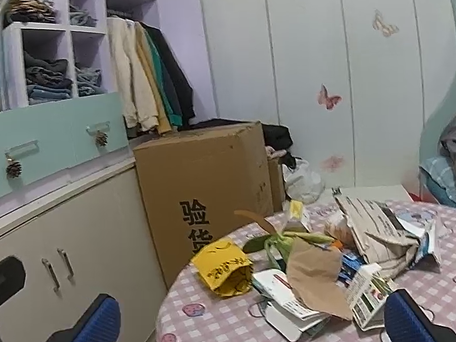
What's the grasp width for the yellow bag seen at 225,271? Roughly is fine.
0.06 meters
